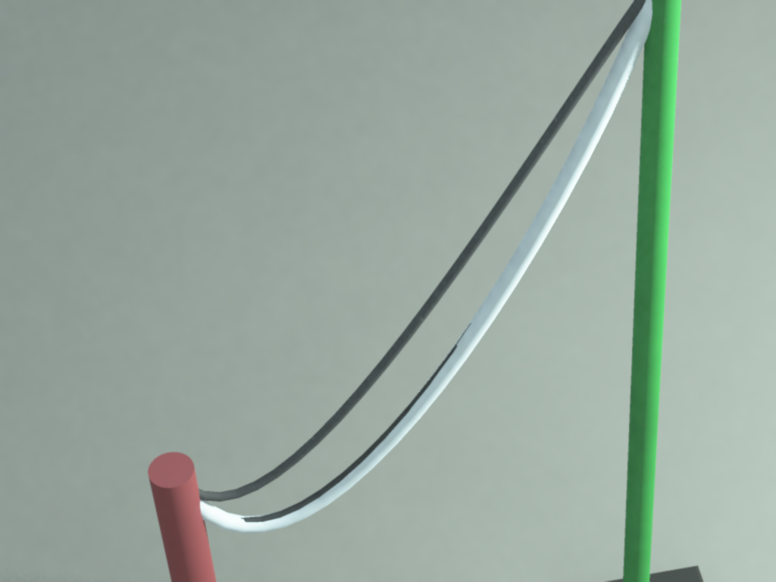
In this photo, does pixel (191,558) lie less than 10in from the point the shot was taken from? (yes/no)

no

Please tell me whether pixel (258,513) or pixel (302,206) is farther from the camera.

pixel (302,206)

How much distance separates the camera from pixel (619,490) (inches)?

~43.9in

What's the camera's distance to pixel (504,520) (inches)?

~43.5in

